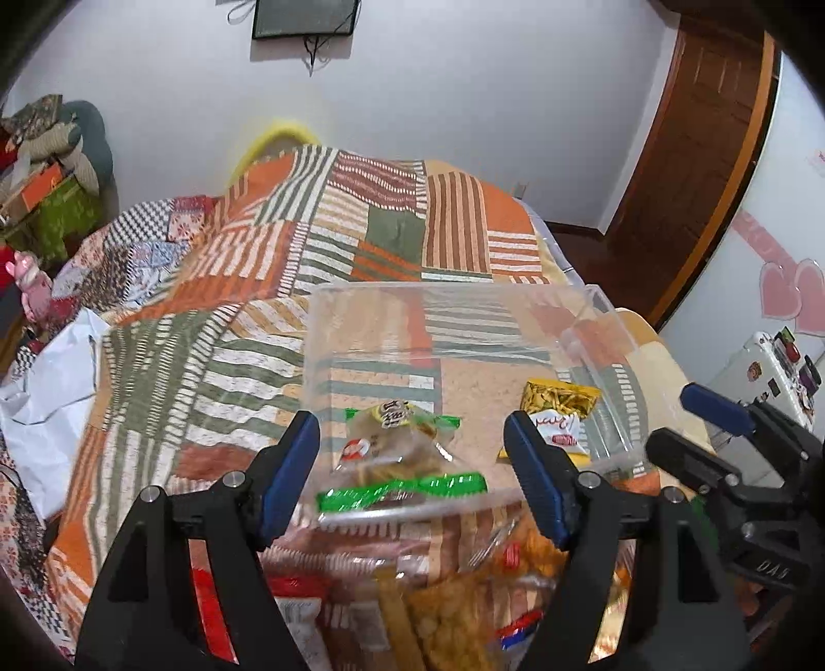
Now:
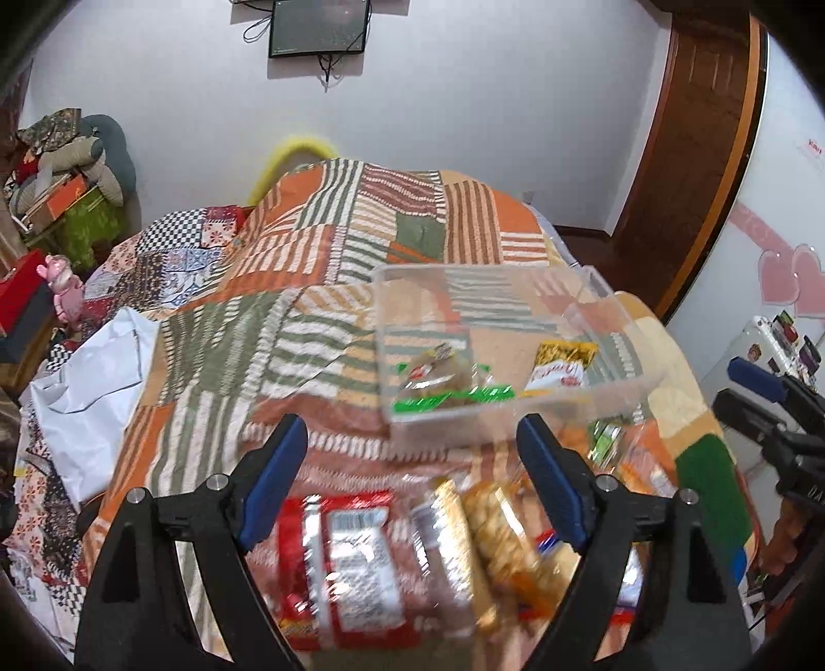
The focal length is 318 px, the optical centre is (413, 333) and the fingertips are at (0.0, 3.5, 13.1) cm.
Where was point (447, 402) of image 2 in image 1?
[388, 500]
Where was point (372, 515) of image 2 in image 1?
[302, 608]
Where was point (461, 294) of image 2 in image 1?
[436, 310]
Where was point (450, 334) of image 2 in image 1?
[416, 368]
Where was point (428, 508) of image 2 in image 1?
[369, 610]
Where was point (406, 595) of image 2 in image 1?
out of view
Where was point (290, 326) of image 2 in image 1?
[221, 355]
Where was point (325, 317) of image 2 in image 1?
[263, 342]
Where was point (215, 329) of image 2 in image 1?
[146, 353]
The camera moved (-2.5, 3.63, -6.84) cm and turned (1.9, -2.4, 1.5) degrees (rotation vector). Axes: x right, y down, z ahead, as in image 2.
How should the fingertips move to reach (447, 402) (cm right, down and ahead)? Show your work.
Same point in image 1: (388, 500)
Lens distortion: too large to triangulate
Depth ≈ 19.7 cm
Right of the camera ≈ 2.2 cm
Down from the camera ≈ 4.4 cm
From the fingertips = (right, down, depth) − fingertips = (2.2, 4.4, 19.7) − (0.0, 3.5, 13.1) = (2.2, 0.9, 6.6) cm
Between the fingers? no
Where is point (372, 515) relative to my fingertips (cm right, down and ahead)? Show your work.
Same point in image 1: (302, 608)
Lens distortion: too large to triangulate
Depth ≈ 18.3 cm
Right of the camera ≈ -2.7 cm
Down from the camera ≈ 12.0 cm
From the fingertips = (right, down, depth) − fingertips = (-2.7, 12.0, 18.3) − (0.0, 3.5, 13.1) = (-2.7, 8.5, 5.2) cm
Between the fingers? no
